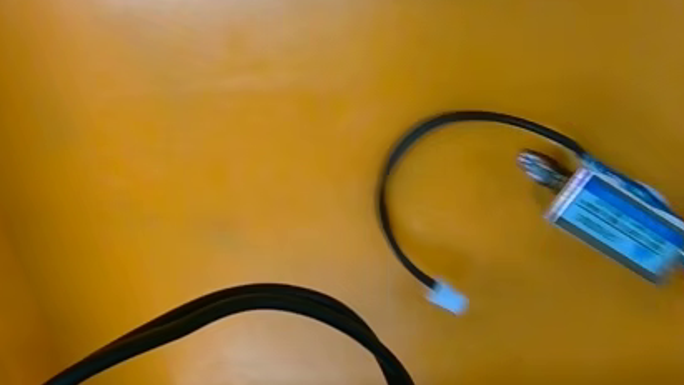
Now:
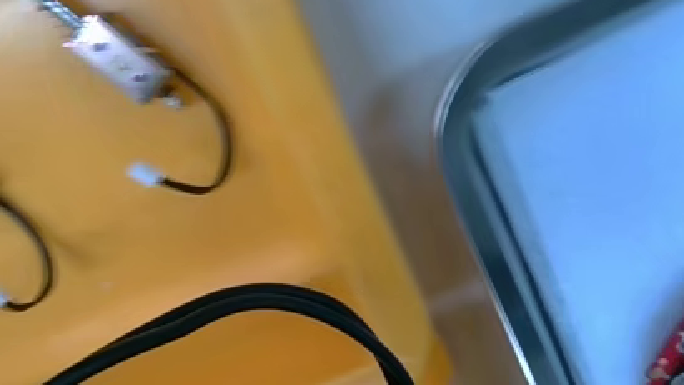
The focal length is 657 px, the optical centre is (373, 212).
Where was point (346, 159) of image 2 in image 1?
out of view
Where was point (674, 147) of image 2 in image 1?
out of view
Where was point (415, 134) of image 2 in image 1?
out of view
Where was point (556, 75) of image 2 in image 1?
out of view
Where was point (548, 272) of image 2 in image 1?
out of view
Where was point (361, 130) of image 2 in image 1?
out of view
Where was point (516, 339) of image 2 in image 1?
out of view
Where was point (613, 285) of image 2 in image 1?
out of view
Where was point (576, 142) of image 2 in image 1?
out of view
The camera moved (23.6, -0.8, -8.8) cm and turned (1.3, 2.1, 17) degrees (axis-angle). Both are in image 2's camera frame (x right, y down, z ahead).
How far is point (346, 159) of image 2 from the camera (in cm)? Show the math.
Same point in image 1: out of view, so can't triangulate
Depth ≈ 17.4 cm
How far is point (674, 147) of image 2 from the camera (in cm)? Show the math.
Same point in image 1: out of view, so can't triangulate
Depth ≈ 25.0 cm
